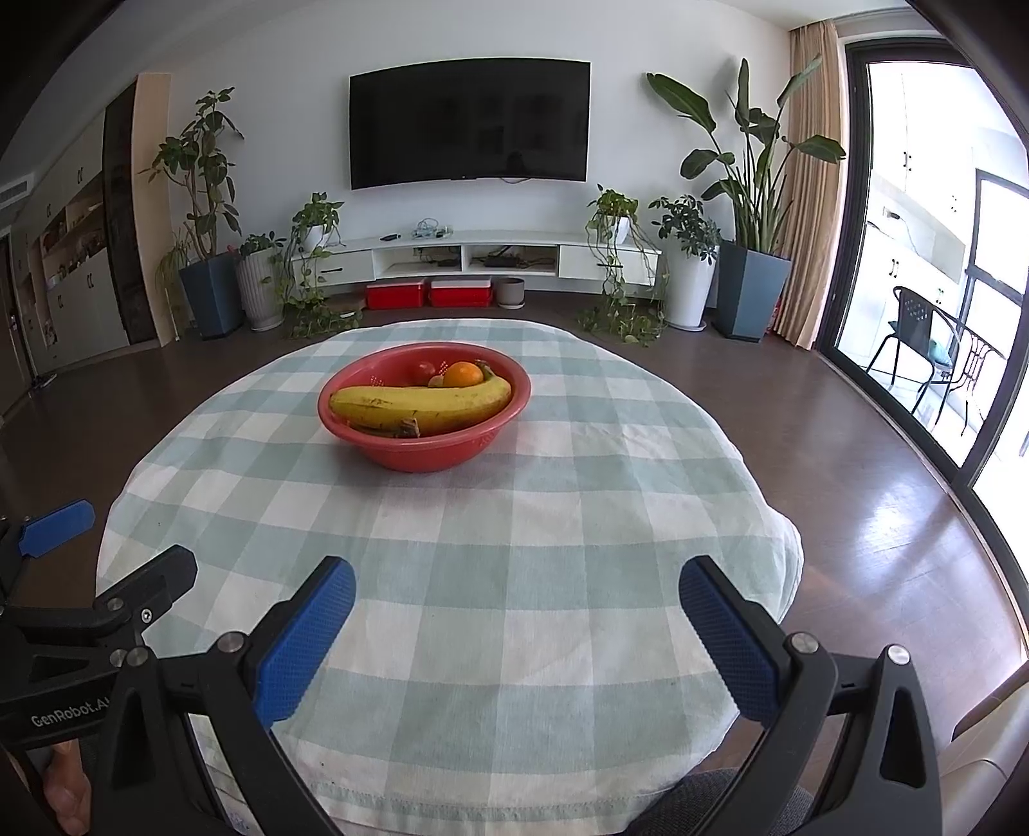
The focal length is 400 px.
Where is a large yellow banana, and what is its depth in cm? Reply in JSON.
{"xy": [377, 408], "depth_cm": 27.9}
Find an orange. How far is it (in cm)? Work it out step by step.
Position in the image: (462, 373)
Edge pixels: (442, 375), (482, 372)
Size in pixels = sqrt((482 - 442)^2 + (375 - 372)^2) = 40 px
Real size: about 3.7 cm
Distance from the camera = focal length * real size / size in pixels = 400 * 3.7 / 40 = 37.0 cm
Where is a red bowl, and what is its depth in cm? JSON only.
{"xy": [394, 367], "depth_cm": 40.2}
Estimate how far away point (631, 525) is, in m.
0.283
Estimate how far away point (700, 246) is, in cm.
164.9
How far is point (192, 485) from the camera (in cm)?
29.6
